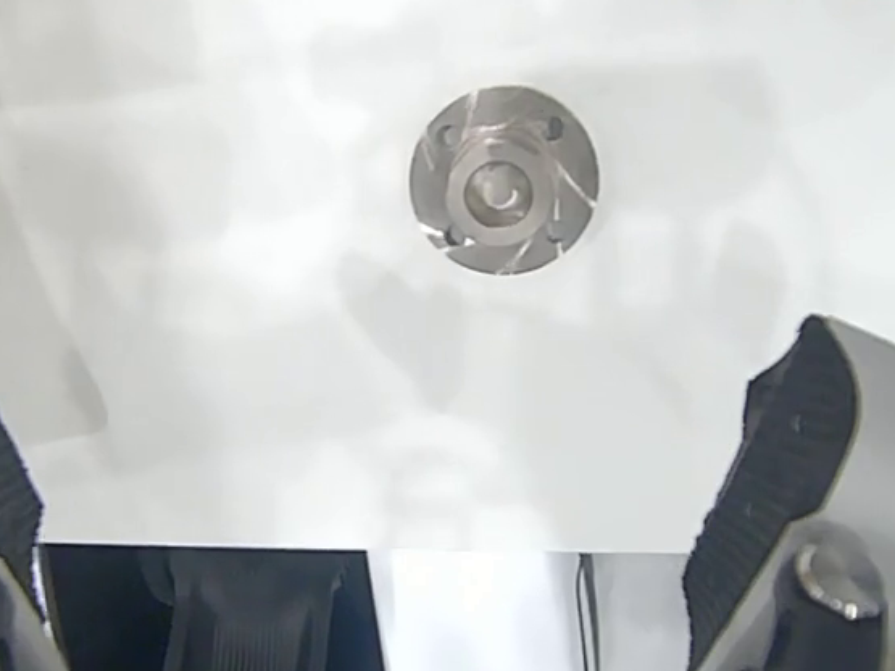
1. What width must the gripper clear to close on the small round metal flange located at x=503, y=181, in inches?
2.3
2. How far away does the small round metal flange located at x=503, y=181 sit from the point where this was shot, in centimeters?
23.4
